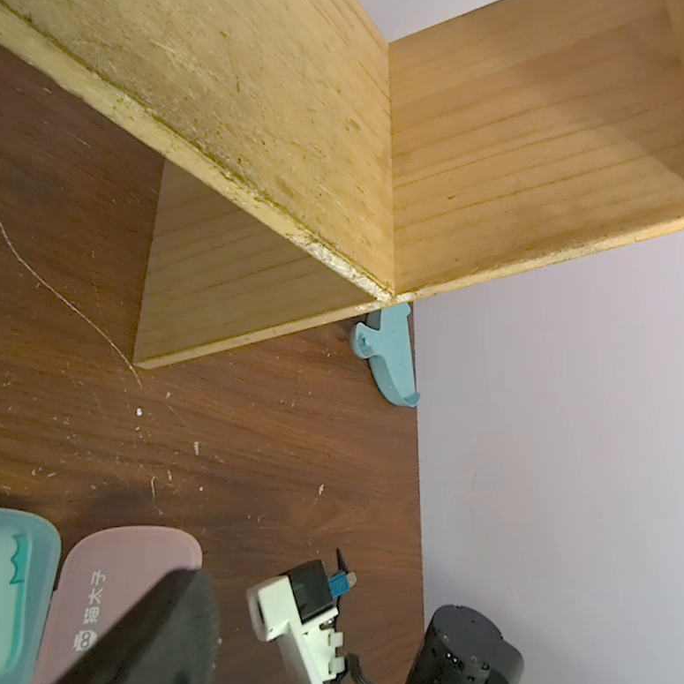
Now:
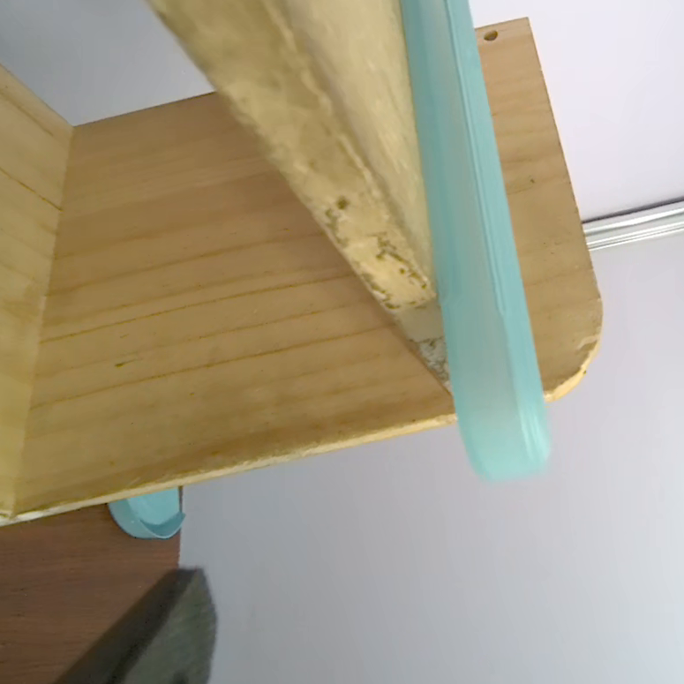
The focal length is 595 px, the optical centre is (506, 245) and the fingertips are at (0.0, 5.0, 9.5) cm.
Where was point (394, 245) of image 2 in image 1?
out of view
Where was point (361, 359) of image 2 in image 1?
[632, 179]
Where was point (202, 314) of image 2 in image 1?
[505, 159]
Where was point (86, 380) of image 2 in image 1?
[429, 209]
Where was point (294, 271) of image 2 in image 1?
[570, 123]
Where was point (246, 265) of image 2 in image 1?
[533, 123]
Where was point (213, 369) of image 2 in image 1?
[519, 195]
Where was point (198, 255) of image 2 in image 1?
[496, 120]
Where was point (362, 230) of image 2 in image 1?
out of view
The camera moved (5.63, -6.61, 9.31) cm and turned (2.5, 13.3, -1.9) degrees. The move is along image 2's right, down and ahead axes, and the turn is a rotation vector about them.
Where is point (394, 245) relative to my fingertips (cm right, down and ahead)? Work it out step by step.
Same point in image 1: out of view, so can't triangulate
Depth ≈ 12.2 cm
Right of the camera = (x − centre x) × depth ÷ focal length = (394 − 506) × 12.2 ÷ 595 = -2.3 cm
Down from the camera = (y − centre y) × depth ÷ focal length = (245 − 245) × 12.2 ÷ 595 = 0.0 cm
Offset = (right, down, depth) − fingertips = (-2.3, 0.0, 12.2) − (0.0, 5.0, 9.5) = (-2.3, -5.0, 2.7) cm
Between the fingers? no
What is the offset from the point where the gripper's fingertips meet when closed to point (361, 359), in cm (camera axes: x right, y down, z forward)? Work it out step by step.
Same point in image 1: (632, 179)
Lens distortion: small, but non-square pixels can throw off triangulation
Depth ≈ 26.1 cm
Right of the camera ≈ -6.3 cm
Down from the camera ≈ 4.6 cm
Offset = (right, down, depth) − fingertips = (-6.3, 4.6, 26.1) − (0.0, 5.0, 9.5) = (-6.3, -0.4, 16.6) cm
Between the fingers? no
